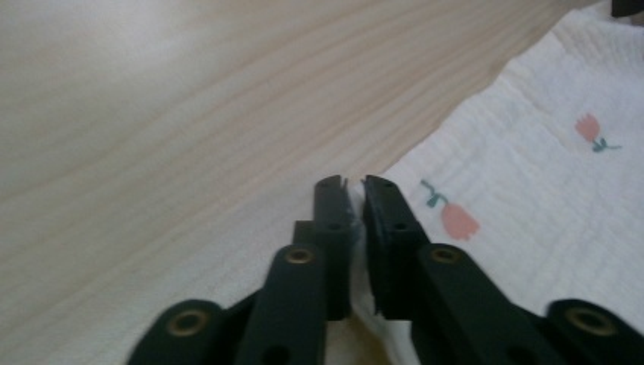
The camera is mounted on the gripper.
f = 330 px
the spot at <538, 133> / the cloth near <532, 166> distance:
0.9 inches
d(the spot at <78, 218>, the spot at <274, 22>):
4.7 inches
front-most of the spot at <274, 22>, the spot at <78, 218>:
The spot at <78, 218>
